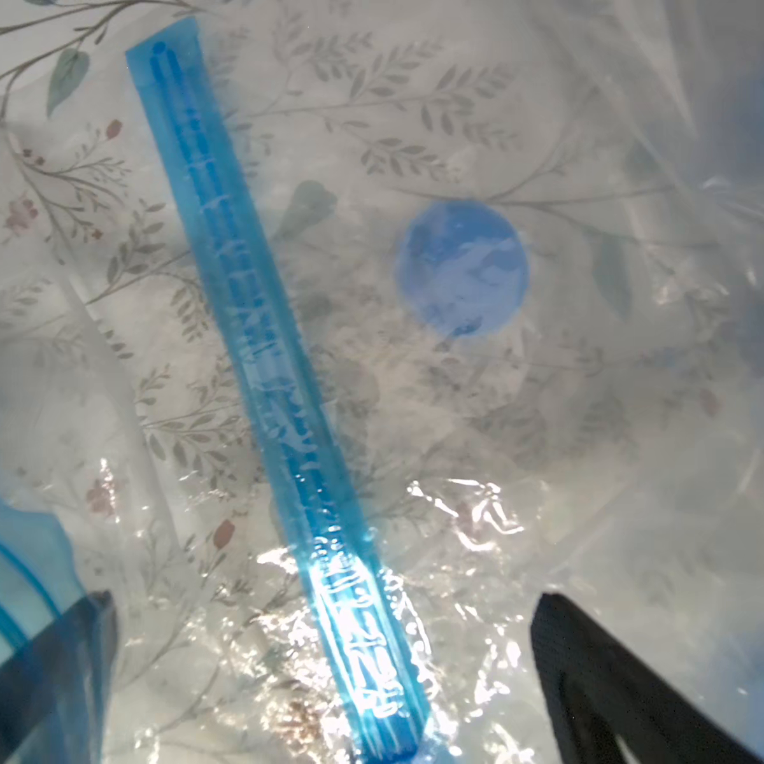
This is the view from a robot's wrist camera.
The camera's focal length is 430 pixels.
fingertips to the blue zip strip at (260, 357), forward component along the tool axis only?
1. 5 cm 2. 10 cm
2

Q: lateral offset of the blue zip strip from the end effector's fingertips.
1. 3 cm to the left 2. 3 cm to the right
1

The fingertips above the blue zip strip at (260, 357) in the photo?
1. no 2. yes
1

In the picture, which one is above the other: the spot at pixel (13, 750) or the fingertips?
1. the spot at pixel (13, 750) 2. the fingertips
2

